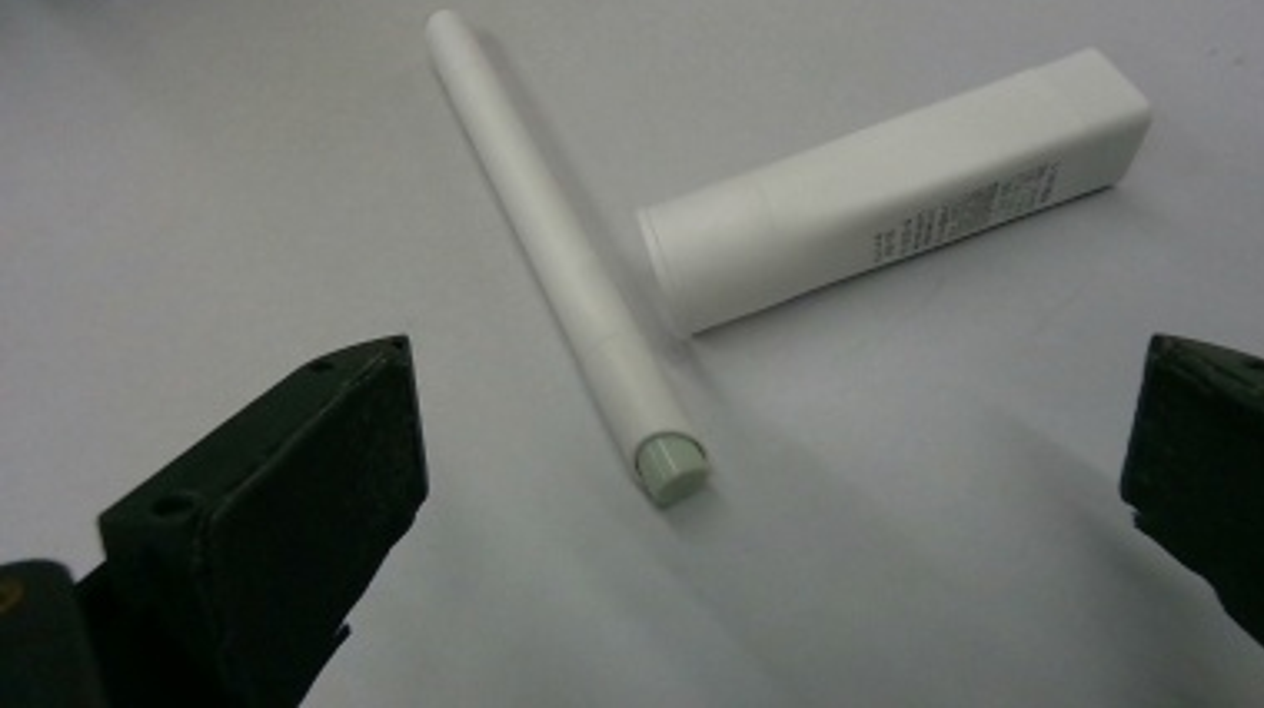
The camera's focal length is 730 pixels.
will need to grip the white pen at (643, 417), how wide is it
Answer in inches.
0.4 inches
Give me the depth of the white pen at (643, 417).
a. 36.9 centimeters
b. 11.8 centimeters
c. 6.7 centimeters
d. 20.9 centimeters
b.
